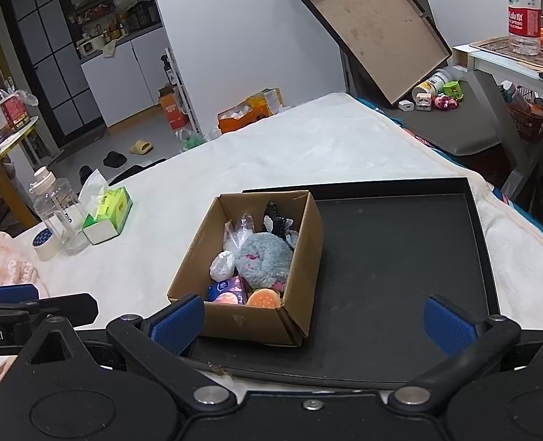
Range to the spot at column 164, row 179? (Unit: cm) 89.1
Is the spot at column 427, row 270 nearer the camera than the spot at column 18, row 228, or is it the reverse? spot at column 427, row 270
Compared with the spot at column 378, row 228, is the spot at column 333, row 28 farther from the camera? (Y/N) Y
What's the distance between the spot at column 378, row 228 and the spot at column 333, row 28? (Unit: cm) 63.5
